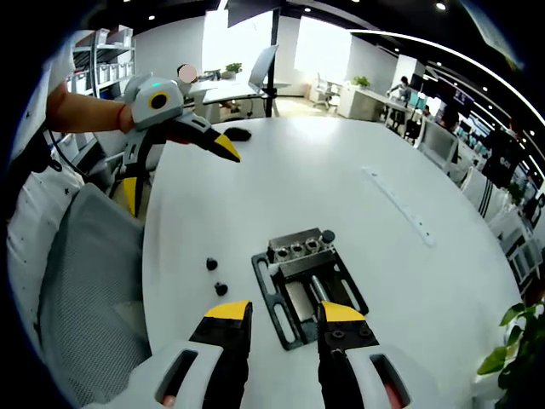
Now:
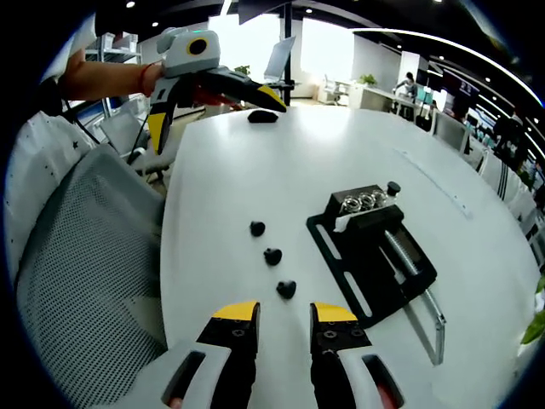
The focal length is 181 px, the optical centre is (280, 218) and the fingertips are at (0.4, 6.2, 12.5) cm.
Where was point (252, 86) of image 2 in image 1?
[210, 136]
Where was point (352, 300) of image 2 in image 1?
[279, 329]
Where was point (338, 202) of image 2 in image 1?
[273, 249]
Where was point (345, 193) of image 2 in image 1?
[280, 241]
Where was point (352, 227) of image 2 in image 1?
[280, 274]
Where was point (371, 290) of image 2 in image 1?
[295, 322]
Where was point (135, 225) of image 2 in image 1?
[121, 247]
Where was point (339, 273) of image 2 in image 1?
[271, 306]
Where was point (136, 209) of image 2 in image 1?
[121, 236]
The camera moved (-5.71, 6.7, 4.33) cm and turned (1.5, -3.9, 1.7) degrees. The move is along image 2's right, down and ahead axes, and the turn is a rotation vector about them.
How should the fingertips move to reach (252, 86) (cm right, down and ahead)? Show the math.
Match in image 1: (210, 136)
Lens distortion: too large to triangulate
Estimated depth ≈ 18.4 cm
Right of the camera ≈ -3.6 cm
Down from the camera ≈ -16.8 cm
From the fingertips = (right, down, depth) - fingertips = (-3.6, -16.8, 18.4) - (0.4, 6.2, 12.5) = (-4.0, -23.0, 5.9) cm
Between the fingers? no
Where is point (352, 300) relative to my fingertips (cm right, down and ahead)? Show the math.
Match in image 1: (279, 329)
Lens distortion: too large to triangulate
Estimated depth ≈ 15.9 cm
Right of the camera ≈ 7.3 cm
Down from the camera ≈ 8.3 cm
From the fingertips = (right, down, depth) - fingertips = (7.3, 8.3, 15.9) - (0.4, 6.2, 12.5) = (6.9, 2.1, 3.4) cm
Between the fingers? no
